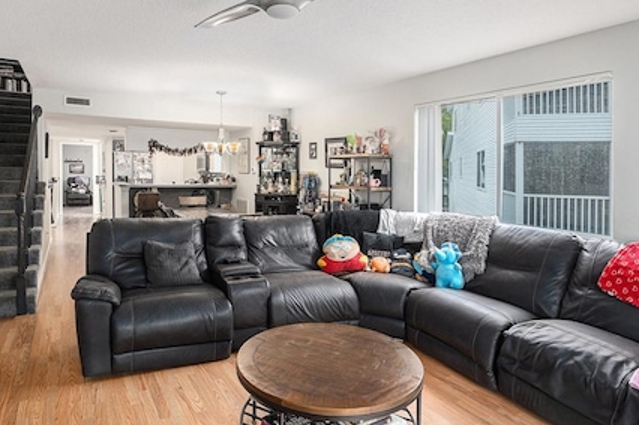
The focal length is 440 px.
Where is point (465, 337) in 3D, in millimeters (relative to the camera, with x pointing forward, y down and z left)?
(2908, 780, -909)

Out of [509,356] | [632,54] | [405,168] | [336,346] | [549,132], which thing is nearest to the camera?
[336,346]

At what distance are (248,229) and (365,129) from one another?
268 cm

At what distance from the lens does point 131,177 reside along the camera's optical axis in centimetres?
843

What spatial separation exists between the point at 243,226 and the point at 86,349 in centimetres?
166

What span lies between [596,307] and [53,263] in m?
6.33

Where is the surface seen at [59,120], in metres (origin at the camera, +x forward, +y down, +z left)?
(6.58, -1.46, 4.15)

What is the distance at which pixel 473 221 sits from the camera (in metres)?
3.85

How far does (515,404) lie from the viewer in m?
2.71

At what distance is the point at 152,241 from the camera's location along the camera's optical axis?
3.39 m

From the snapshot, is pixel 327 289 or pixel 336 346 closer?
pixel 336 346

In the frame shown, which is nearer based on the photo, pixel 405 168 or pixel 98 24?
pixel 98 24

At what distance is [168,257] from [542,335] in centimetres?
252

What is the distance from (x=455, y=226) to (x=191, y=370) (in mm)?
2443

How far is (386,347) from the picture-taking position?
2.24 metres

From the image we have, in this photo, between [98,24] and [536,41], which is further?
[536,41]

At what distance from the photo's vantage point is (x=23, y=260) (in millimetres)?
3896

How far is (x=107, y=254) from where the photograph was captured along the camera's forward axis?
324 centimetres

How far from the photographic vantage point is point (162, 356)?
114 inches

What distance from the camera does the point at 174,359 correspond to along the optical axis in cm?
293

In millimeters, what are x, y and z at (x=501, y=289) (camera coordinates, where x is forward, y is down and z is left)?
(3352, 548, -1306)

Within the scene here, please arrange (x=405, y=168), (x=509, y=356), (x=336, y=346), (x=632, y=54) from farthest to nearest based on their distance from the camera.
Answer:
(x=405, y=168) → (x=632, y=54) → (x=509, y=356) → (x=336, y=346)

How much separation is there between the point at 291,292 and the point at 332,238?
882 millimetres
